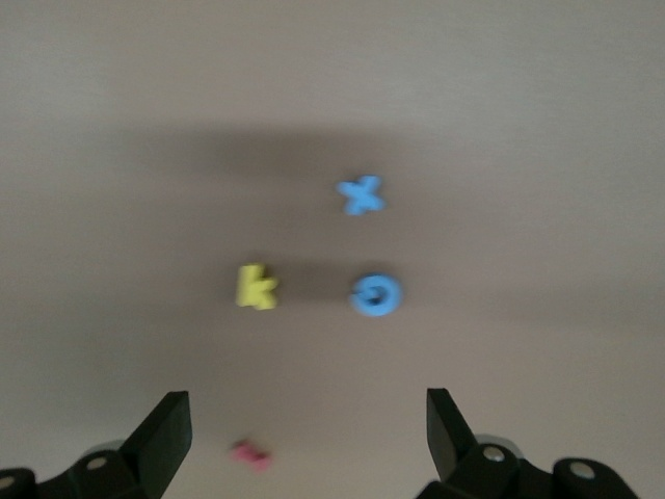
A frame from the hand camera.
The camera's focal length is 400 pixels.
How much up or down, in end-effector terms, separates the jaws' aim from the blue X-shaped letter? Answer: 3.4 inches up.
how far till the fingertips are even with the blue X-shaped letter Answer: Roughly 4.7 inches.
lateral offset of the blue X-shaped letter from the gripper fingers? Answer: 1.2 inches right.
